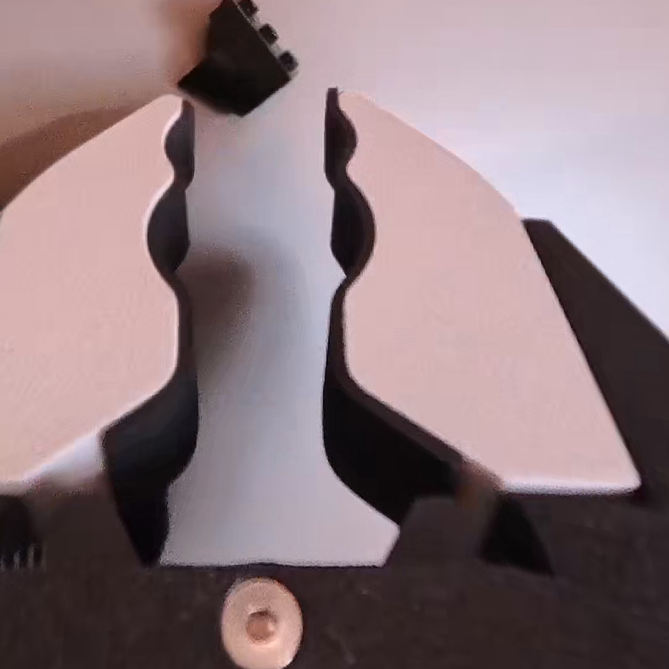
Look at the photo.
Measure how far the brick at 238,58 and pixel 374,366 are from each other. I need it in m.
0.094 m

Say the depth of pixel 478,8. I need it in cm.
17.1 cm

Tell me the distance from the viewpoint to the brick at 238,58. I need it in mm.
142 mm

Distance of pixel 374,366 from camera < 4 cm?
no

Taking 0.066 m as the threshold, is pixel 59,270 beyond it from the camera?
yes

